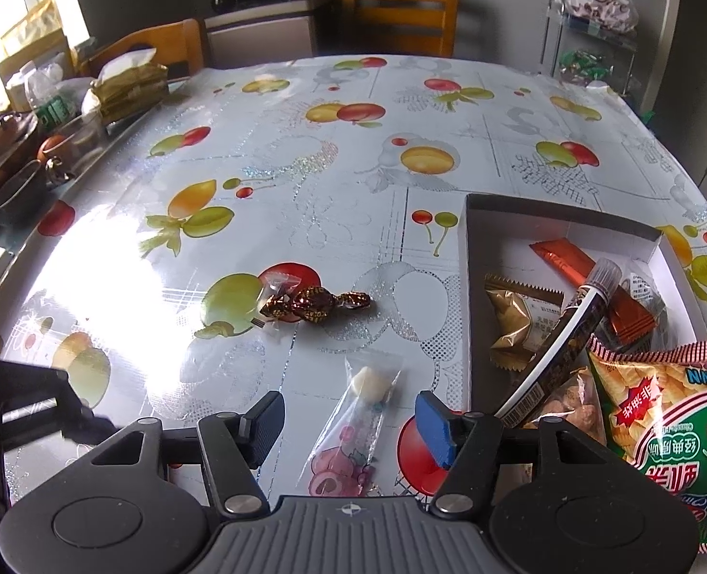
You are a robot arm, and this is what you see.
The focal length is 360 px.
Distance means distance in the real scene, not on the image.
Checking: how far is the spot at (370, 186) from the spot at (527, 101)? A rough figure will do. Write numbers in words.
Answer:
Thirty-three centimetres
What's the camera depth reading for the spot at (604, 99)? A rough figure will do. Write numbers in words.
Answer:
Forty-five centimetres
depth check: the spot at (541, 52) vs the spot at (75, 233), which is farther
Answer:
The spot at (541, 52)
